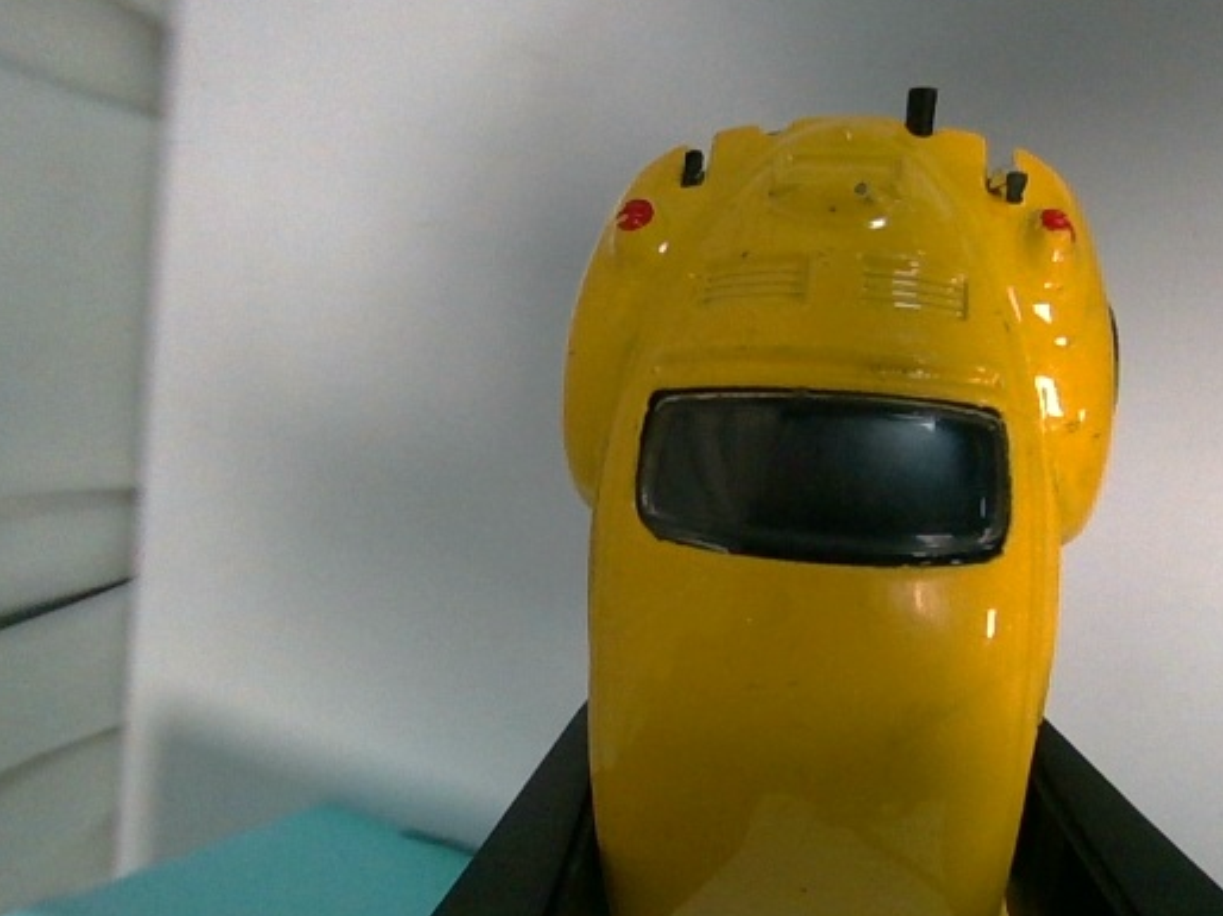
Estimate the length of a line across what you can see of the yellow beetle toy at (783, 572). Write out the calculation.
Physical size ~ 3.6 cm
Edge pixels: (591, 572), (1060, 572)
Apparent size = 1060 - 591 = 469 px
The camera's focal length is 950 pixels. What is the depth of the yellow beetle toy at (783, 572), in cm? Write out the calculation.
Depth = focal length * physical size / apparent size = 950 * 3.6 / 469 = 7.3 cm
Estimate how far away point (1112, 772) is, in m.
0.230
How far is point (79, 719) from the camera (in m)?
0.340
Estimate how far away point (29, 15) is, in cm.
28.7
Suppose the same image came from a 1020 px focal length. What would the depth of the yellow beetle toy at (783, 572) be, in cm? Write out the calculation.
Depth = focal length * physical size / apparent size = 1020 * 3.6 / 469 = 7.8 cm
